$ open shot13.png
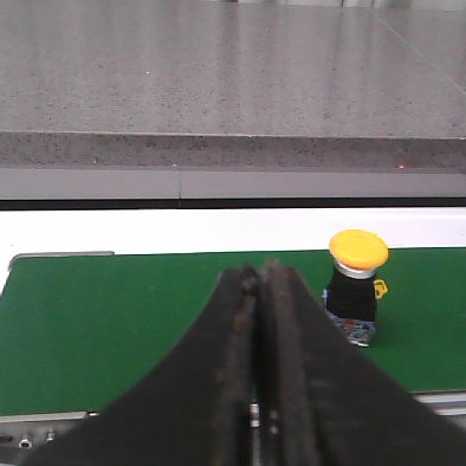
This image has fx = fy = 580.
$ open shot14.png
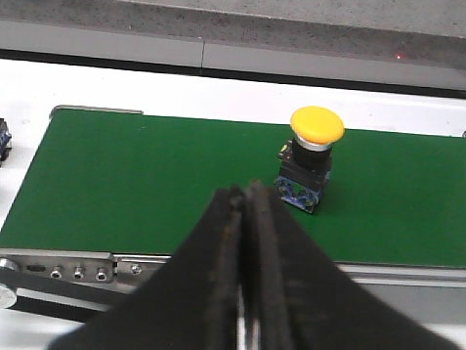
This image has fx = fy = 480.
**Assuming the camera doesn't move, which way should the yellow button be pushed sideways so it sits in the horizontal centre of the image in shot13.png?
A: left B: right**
A

